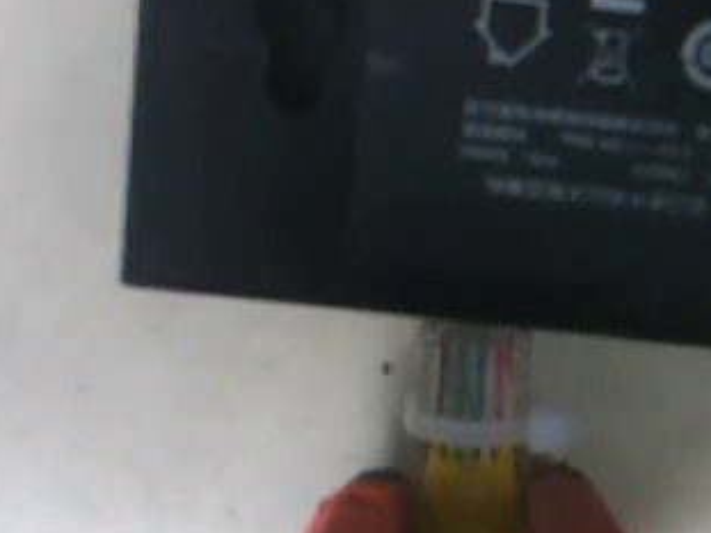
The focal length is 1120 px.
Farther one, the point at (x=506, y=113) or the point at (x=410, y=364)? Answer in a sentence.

Between the point at (x=506, y=113) and the point at (x=410, y=364), the one lying at greater depth is the point at (x=410, y=364).

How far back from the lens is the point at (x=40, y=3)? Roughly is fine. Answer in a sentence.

The point at (x=40, y=3) has a depth from the camera of 120mm.

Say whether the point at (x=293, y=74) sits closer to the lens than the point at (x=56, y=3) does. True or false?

True

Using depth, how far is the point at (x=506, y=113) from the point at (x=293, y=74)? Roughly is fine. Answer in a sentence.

The distance separating the point at (x=506, y=113) and the point at (x=293, y=74) is roughly 19mm.

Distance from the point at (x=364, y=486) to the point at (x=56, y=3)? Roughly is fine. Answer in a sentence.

As the crow flies, the point at (x=56, y=3) to the point at (x=364, y=486) is 59mm.

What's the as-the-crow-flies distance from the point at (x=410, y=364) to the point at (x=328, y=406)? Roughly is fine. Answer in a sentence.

The point at (x=328, y=406) lies at a distance from the point at (x=410, y=364) of about 10mm.

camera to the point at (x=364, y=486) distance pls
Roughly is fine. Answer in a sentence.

The distance from the camera to the point at (x=364, y=486) is 110mm.

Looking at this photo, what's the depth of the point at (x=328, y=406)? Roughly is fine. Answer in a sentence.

The z-distance from the camera to the point at (x=328, y=406) is 126mm.

